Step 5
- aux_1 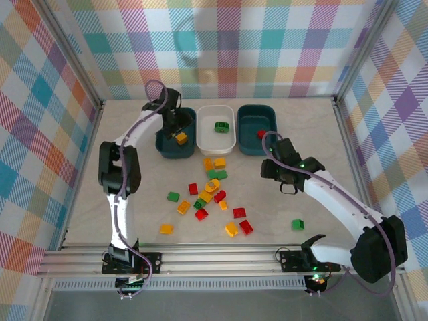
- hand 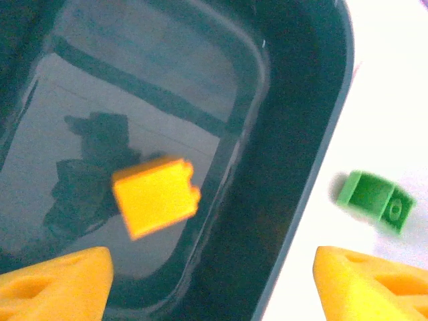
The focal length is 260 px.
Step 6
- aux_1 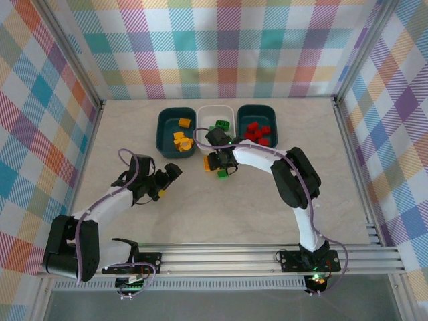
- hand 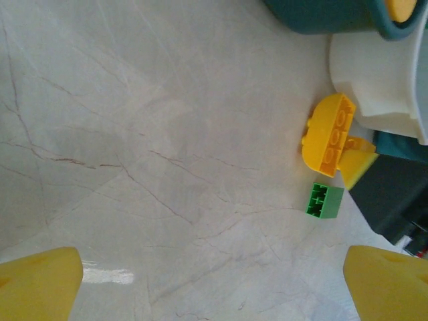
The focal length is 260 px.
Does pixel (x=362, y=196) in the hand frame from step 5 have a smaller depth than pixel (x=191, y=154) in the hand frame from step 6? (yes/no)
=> no
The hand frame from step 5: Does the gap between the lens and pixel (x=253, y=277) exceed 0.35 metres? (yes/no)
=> no
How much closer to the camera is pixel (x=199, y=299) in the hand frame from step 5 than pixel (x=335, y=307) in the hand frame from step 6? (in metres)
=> 0.205 metres
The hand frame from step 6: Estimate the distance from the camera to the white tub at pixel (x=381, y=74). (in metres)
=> approx. 0.184 metres
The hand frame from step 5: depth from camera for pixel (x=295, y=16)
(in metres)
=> approx. 0.147 metres
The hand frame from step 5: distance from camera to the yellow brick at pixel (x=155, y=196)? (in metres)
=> approx. 0.140 metres
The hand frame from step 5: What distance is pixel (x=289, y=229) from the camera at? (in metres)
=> approx. 0.139 metres
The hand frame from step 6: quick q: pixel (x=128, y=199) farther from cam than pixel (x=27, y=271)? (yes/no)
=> yes
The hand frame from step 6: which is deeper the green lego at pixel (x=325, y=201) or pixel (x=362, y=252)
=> the green lego at pixel (x=325, y=201)
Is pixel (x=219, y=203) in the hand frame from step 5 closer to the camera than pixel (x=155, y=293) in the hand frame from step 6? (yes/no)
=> no
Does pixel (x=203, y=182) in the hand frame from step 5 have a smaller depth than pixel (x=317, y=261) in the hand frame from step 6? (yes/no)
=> yes
